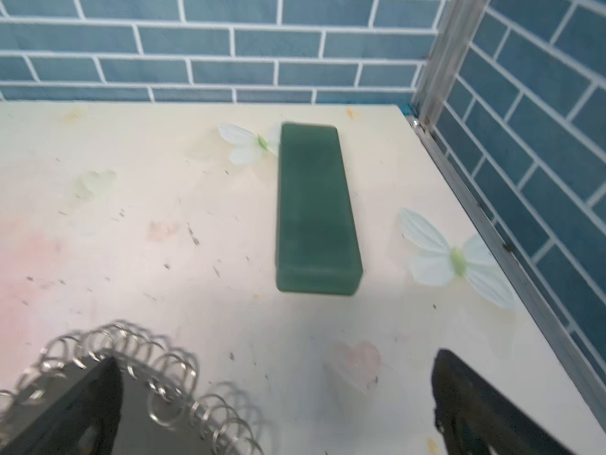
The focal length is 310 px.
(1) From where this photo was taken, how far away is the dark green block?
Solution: 10.1 in from the camera.
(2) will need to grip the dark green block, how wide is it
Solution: About 2.6 in, judging by the image.
